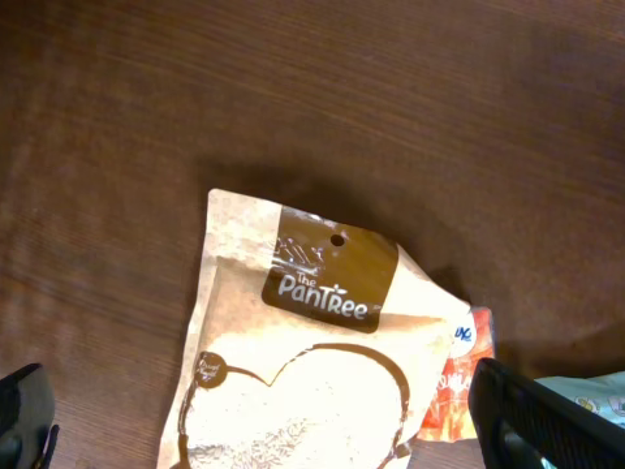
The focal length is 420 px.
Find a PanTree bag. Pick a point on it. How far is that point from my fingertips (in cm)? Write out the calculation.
Where the fingertips would meet: pixel (259, 385), depth ≈ 9.5 cm
PanTree bag: pixel (322, 326), depth ≈ 24.7 cm
Forward = object depth − fingertip depth = 24.7 − 9.5 = 15.2 cm
Right of the fingertips ≈ 3.5 cm
Down from the fingertips ≈ 1.9 cm
Straight-line distance = √(forward² + right² + down²) = √(15.2² + 3.5² + 1.9²) = 15.7 cm
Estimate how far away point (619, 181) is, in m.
0.272
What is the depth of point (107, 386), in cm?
27.5
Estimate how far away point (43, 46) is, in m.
0.284
